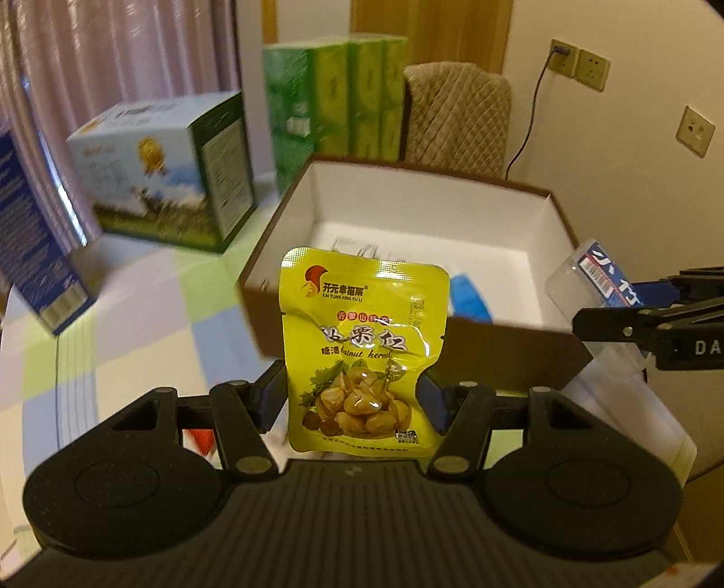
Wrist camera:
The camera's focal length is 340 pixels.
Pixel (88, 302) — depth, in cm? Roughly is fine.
approximately 37 cm
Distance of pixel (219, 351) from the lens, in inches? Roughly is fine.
approximately 14 in
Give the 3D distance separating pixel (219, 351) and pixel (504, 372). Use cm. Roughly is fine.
approximately 30 cm
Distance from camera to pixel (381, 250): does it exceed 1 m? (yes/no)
no
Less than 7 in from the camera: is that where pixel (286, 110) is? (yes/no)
no
